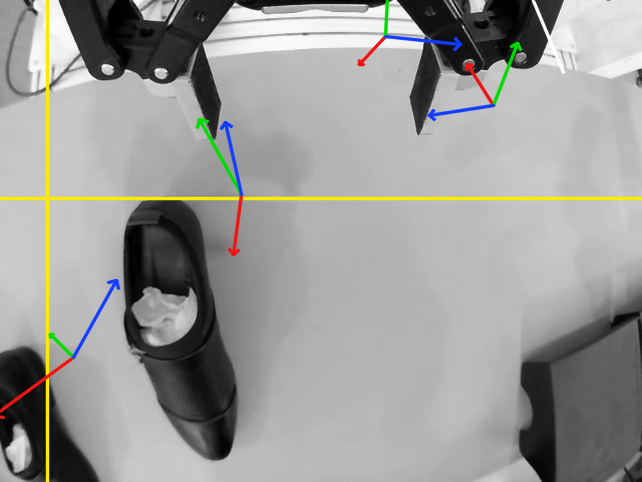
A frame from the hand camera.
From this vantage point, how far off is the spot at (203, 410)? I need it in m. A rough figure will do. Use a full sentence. The spot at (203, 410) has a depth from the camera of 0.30 meters.
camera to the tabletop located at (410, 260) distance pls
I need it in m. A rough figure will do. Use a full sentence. The distance from the camera to the tabletop located at (410, 260) is 0.39 meters.
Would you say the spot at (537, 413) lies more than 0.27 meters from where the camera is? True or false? true
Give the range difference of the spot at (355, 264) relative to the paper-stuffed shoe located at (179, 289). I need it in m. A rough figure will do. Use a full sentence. Seen from the camera, the spot at (355, 264) lies further off than the paper-stuffed shoe located at (179, 289) by about 0.07 meters.
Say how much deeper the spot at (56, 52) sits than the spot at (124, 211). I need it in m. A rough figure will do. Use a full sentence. Relative to the camera, the spot at (56, 52) is deeper than the spot at (124, 211) by 0.07 meters.
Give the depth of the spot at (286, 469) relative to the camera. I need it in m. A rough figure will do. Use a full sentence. Seen from the camera, the spot at (286, 469) lies at a depth of 0.37 meters.
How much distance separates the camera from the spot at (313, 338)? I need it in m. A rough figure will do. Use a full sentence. From the viewpoint of this photo, the spot at (313, 338) is 0.37 meters away.
